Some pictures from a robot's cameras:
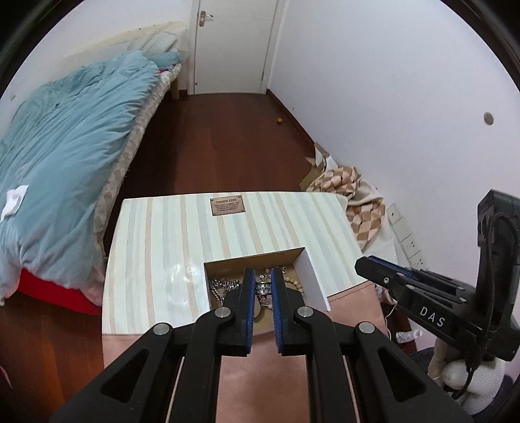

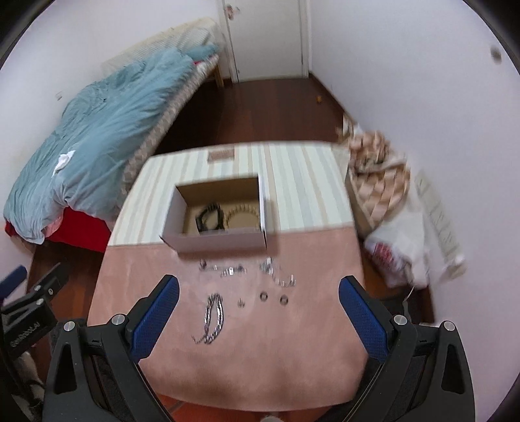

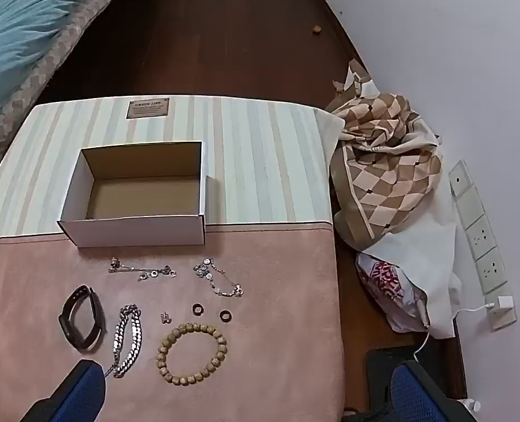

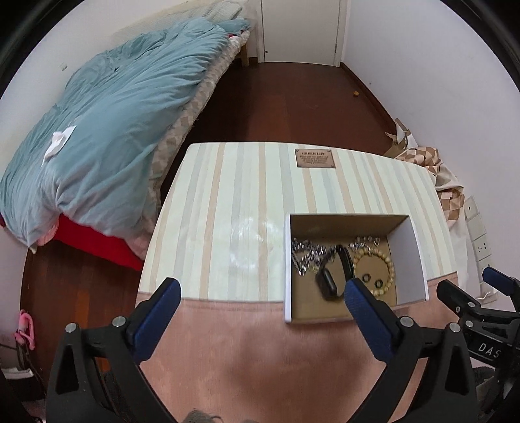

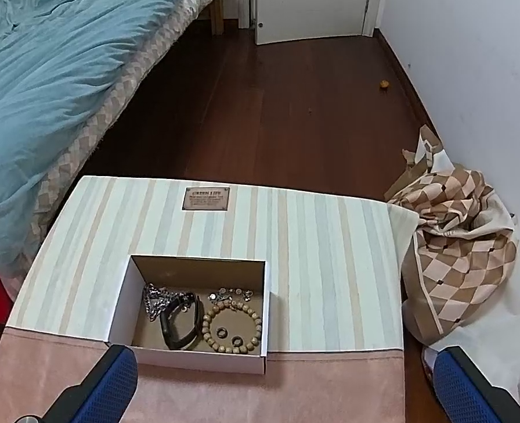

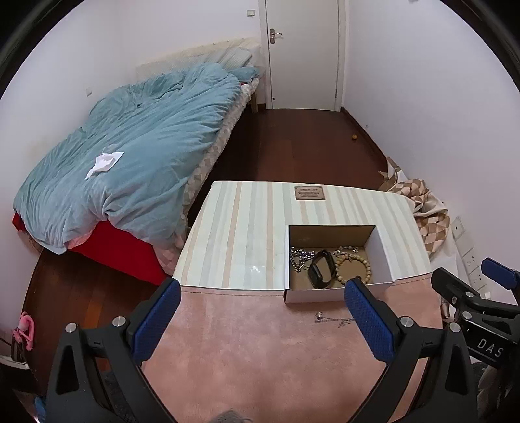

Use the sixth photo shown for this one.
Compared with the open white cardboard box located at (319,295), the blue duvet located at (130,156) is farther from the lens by 116 mm.
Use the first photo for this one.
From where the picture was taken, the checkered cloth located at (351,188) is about 833 mm away.
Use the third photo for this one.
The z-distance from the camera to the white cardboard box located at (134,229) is 394 mm.
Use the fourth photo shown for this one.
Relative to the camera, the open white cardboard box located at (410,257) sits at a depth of 214 mm.
